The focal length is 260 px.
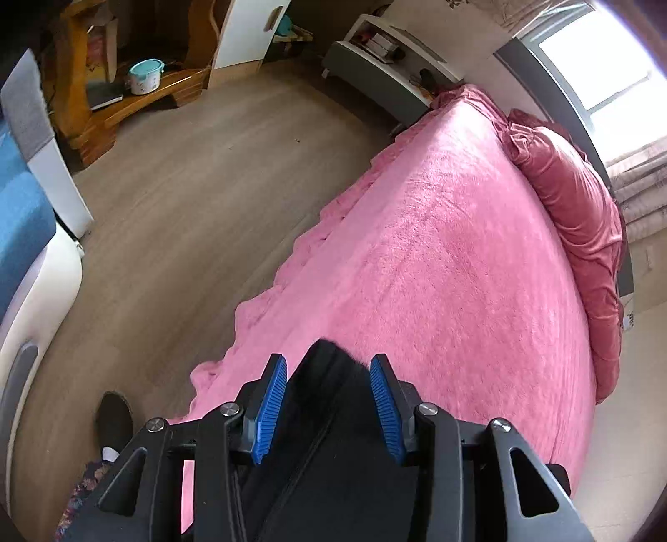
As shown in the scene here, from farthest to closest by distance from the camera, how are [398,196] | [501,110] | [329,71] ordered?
[329,71] > [501,110] > [398,196]

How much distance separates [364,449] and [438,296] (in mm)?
130

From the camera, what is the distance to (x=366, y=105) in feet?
3.34

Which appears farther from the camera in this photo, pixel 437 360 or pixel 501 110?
pixel 501 110

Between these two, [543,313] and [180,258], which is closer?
[543,313]

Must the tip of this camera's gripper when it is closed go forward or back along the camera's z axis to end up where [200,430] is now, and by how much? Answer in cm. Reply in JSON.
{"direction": "back", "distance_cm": 6.9}

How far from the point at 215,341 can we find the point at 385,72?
114.0 centimetres

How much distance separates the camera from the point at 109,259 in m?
0.43

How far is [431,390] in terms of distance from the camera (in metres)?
0.17

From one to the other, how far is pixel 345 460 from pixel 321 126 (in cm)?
101.5

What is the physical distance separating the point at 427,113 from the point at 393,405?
1082mm

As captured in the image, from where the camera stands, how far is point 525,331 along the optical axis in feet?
0.82

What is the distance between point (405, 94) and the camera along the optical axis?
79.3 centimetres

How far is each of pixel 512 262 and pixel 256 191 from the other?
62.5cm

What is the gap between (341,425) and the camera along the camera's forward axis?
0.435 feet

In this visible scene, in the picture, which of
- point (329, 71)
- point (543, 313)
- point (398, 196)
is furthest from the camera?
point (329, 71)

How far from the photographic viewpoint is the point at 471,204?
0.877ft

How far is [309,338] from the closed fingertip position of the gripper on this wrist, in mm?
30

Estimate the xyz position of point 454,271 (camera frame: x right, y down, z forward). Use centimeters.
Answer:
(11.4, -1.7, 21.3)

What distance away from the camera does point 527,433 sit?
0.686ft

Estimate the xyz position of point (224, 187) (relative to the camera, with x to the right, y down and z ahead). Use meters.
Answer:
(-0.278, -0.277, 0.613)

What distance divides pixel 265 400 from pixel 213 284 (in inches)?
20.61

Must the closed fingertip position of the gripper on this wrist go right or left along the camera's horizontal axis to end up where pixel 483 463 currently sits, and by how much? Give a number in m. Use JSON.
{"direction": "right", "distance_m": 0.049}

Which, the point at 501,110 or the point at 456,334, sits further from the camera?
the point at 501,110

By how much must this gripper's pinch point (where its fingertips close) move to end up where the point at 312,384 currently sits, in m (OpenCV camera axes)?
(-0.009, 0.018, 0.007)

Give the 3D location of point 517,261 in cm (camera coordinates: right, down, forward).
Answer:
(26.2, -4.0, 28.4)

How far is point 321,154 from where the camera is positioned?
0.79m
